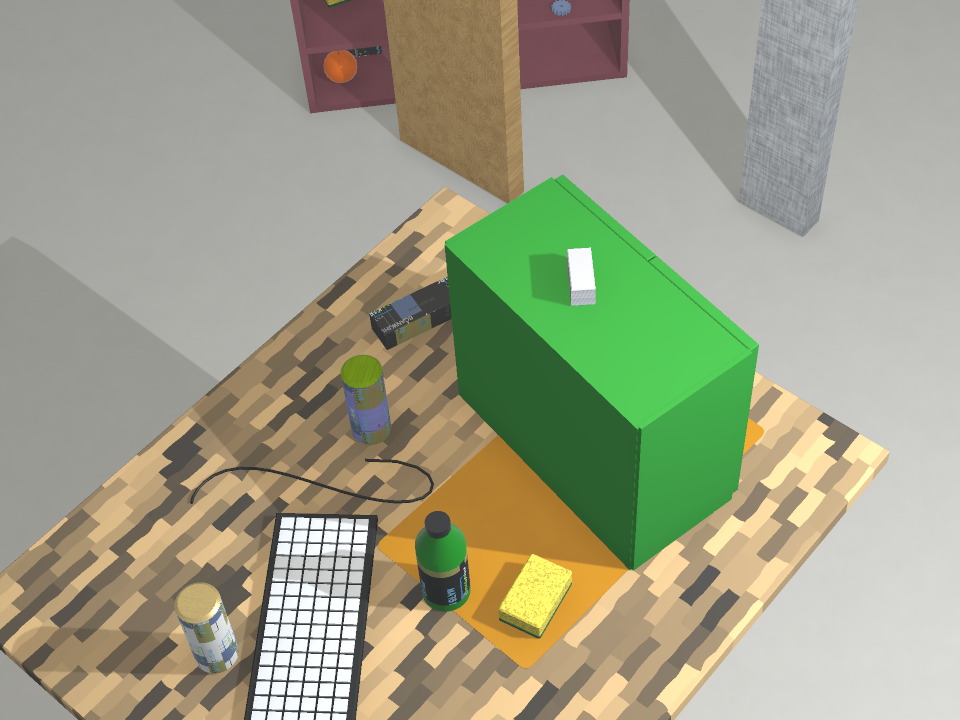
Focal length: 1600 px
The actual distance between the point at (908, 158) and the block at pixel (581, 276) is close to 6 ft.
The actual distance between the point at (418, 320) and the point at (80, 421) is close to 4 ft.
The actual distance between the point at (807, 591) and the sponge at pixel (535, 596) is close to 4 ft.
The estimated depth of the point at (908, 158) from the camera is 12 ft.
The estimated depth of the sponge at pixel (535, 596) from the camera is 6 ft.
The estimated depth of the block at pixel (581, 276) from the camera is 6 ft.
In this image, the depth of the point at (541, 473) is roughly 7 ft.
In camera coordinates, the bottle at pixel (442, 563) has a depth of 6 ft.
